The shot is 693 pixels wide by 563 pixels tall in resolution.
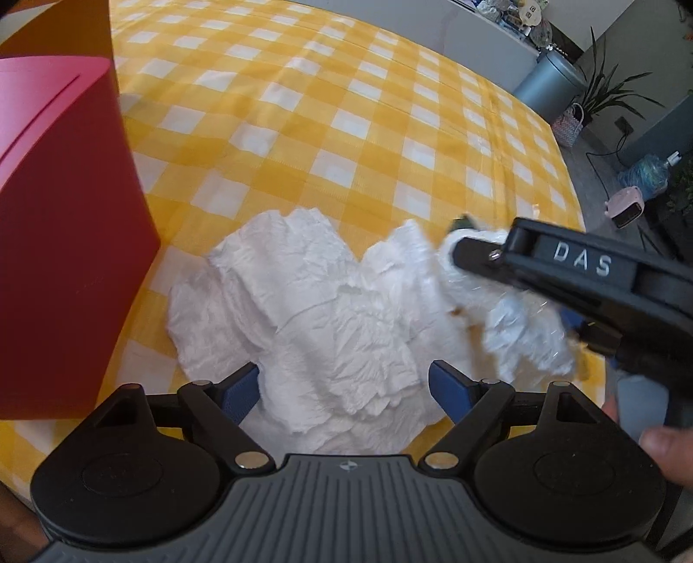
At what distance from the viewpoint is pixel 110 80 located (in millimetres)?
61

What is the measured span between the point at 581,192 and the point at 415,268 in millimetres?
1542

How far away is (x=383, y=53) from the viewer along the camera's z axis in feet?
0.977

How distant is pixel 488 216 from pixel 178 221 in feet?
0.758

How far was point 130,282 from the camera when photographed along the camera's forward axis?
0.134 m

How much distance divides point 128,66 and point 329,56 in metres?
0.198

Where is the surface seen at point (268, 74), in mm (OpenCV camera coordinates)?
(-68, -183, 226)

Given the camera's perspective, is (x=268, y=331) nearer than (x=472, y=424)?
No

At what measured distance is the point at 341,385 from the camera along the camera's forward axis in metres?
0.137

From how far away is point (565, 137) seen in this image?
48.81 inches

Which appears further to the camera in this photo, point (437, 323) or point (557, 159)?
point (557, 159)

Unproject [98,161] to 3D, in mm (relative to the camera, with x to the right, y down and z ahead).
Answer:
(-81, -42, 76)

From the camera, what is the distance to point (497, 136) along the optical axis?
0.995 ft

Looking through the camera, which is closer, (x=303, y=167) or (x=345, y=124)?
(x=303, y=167)

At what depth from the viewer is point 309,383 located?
137mm

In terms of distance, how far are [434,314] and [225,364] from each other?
110 millimetres

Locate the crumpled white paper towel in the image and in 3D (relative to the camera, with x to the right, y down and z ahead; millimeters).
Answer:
(311, 321), at (-16, 14, 141)

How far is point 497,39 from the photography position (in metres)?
1.019

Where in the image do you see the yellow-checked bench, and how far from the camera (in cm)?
(347, 129), 23.0 cm

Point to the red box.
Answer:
(64, 242)
